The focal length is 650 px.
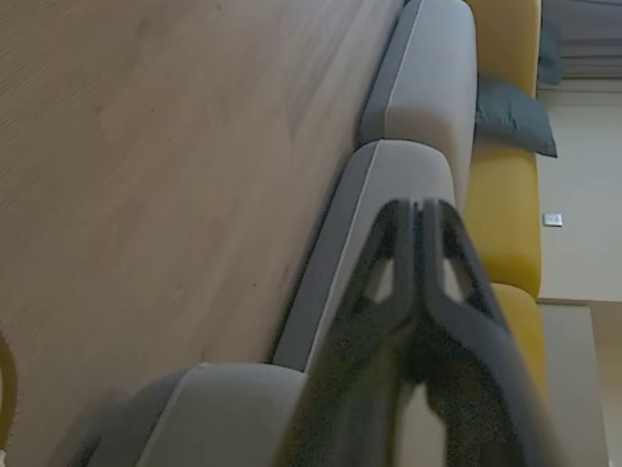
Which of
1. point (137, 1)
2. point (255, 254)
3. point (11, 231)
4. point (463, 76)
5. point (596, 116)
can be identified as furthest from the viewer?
point (596, 116)

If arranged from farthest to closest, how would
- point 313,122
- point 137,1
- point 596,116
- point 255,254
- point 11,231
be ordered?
point 596,116 → point 313,122 → point 255,254 → point 137,1 → point 11,231

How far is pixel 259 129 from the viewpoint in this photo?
4.474ft

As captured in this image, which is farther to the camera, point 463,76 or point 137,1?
point 463,76

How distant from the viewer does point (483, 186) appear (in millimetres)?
2604

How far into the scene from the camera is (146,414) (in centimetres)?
84.9

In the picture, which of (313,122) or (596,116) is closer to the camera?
(313,122)

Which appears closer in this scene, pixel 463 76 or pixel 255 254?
pixel 255 254

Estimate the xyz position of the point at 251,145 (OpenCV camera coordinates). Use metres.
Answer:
(-0.119, -0.179, 1.329)

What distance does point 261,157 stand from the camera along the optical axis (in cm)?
138.9

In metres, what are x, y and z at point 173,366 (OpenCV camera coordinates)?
(-0.207, 0.201, 1.097)

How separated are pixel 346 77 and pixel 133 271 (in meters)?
1.209

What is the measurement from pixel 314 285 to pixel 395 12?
1.549m

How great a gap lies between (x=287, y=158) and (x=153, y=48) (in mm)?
604

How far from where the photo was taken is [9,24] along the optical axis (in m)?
0.705

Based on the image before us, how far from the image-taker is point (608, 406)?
2504mm

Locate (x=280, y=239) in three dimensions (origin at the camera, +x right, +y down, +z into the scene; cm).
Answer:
(-6.7, 1.0, 153.5)

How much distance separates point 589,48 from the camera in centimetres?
360.2

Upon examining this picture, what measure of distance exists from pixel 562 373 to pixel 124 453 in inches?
70.40

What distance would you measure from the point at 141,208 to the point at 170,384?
24.9cm

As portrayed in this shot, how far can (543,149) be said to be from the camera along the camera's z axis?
2746 millimetres

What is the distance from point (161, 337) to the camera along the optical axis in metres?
1.058

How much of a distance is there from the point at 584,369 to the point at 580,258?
639mm
